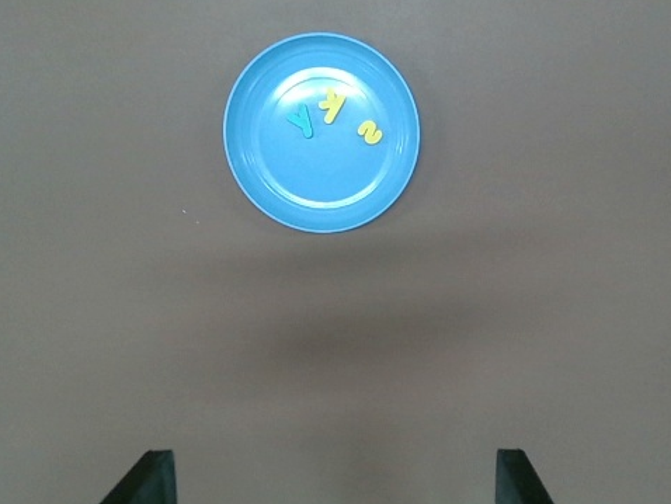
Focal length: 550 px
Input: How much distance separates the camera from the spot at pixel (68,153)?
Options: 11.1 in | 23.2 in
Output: 23.2 in
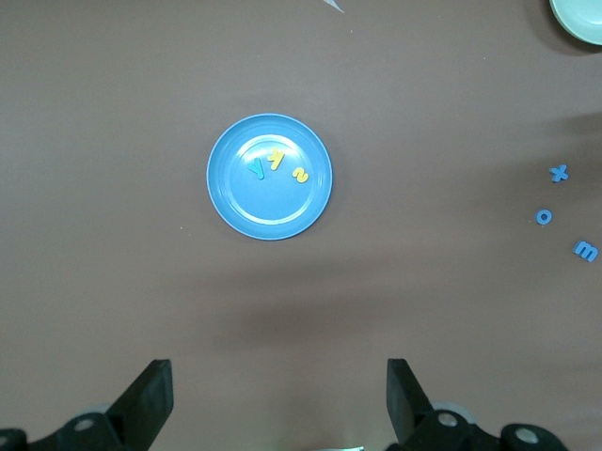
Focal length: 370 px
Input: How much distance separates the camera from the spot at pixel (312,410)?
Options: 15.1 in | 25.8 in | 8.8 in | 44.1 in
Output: 25.8 in
